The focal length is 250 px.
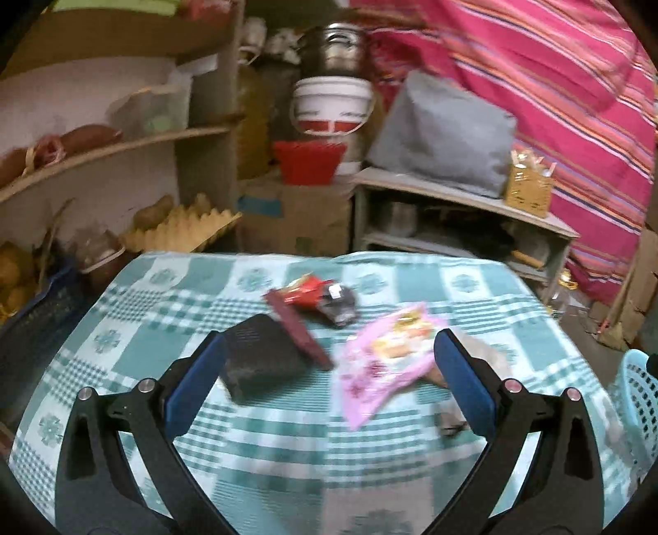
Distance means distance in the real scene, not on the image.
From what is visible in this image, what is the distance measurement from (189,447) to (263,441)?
0.212ft

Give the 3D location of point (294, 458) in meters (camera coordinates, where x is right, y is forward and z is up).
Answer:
(-0.026, 0.149, -0.149)

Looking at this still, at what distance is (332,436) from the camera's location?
0.551ft

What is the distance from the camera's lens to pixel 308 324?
0.924 feet

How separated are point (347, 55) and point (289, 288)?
32.89 inches

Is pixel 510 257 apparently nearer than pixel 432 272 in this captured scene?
No

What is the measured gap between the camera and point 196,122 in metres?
0.605

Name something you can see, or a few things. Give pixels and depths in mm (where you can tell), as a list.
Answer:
- dark red strip [298, 327]: 206 mm
- black box [261, 358]: 187 mm
- pink wrapper [385, 362]: 193 mm
- red wrapper [302, 290]
- green checked table [288, 445]: 159 mm
- dark packet [339, 307]: 259 mm

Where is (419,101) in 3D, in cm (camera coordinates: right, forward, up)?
(28.4, 64.5, 50.2)

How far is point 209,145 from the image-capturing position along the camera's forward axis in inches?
25.47

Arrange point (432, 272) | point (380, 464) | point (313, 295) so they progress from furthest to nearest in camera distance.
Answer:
point (432, 272)
point (313, 295)
point (380, 464)

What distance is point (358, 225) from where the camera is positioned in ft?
2.569

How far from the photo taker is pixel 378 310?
12.22 inches

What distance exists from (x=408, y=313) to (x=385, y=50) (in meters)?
1.130

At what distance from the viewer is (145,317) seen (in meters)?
0.262

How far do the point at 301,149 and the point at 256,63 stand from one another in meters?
0.494

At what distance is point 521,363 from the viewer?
0.218 meters

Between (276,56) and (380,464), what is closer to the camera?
(380,464)
